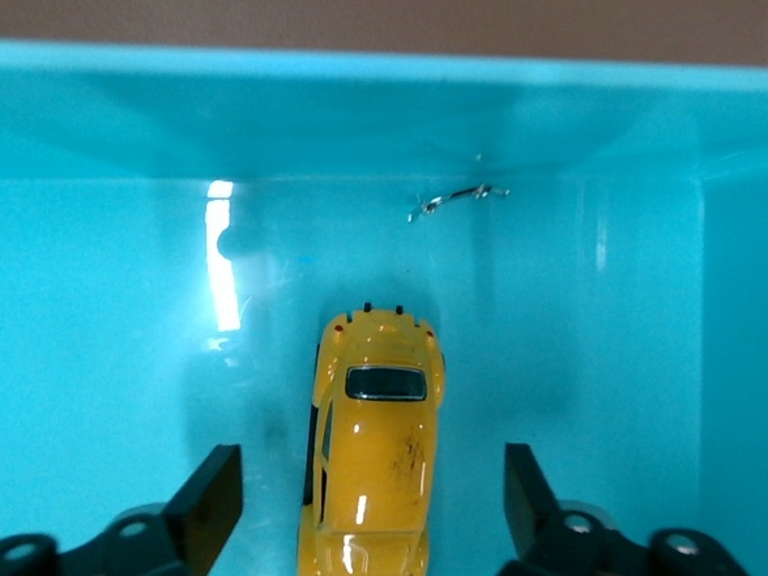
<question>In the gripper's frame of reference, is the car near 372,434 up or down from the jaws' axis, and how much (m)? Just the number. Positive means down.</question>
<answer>-0.013</answer>
